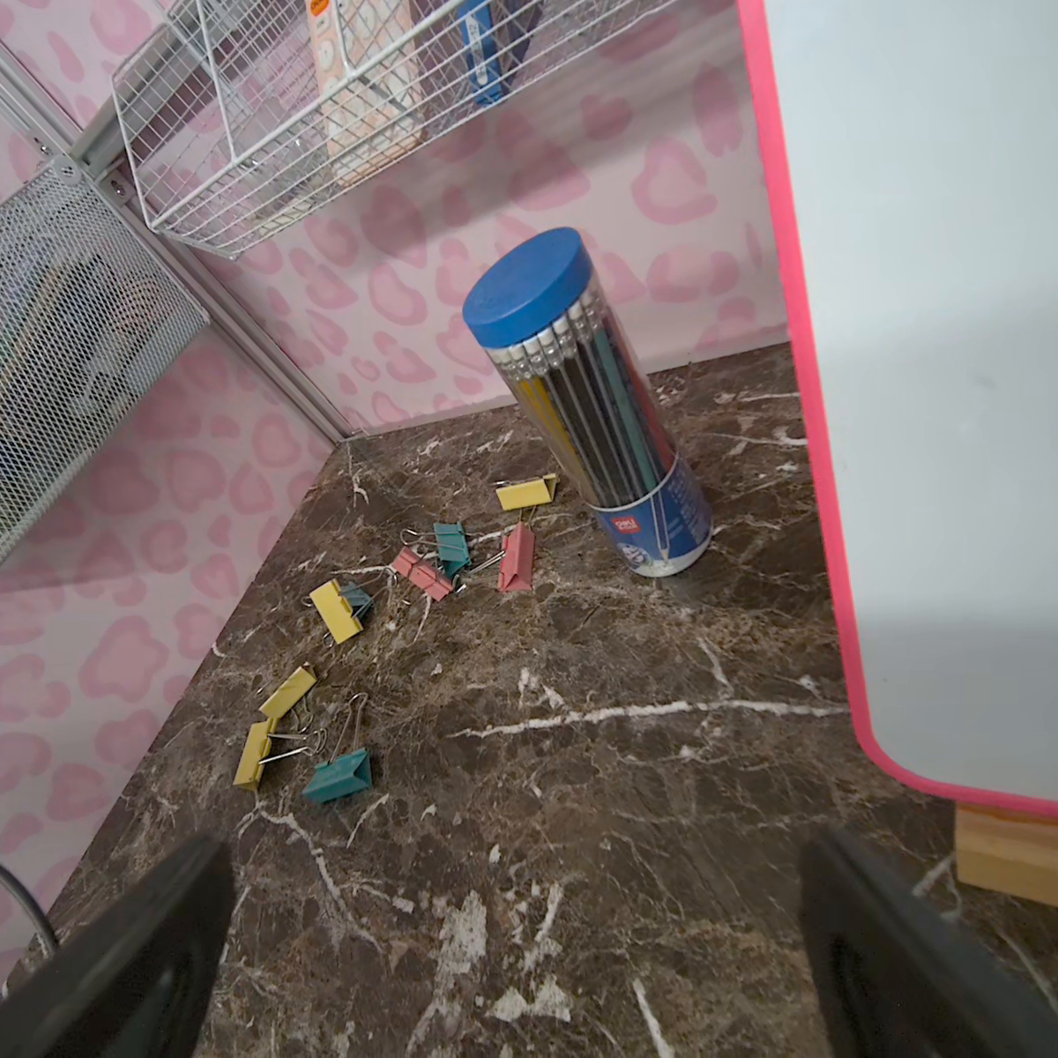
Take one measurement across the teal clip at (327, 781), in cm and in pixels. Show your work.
True size ≈ 5.2 cm
Edges: (302, 791), (369, 766)
Size in pixels = √((369 − 302)² + (791 − 766)²) = 72 px
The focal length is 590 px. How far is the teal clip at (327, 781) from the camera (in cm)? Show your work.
Depth = focal length × true size / size in pixels = 590 × 5.2 / 72 = 42.6 cm
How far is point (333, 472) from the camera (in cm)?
78.4
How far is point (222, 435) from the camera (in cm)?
75.7
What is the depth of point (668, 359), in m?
0.540
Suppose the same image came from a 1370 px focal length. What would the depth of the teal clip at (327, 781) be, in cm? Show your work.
Depth = focal length × true size / size in pixels = 1370 × 5.2 / 72 = 98.9 cm
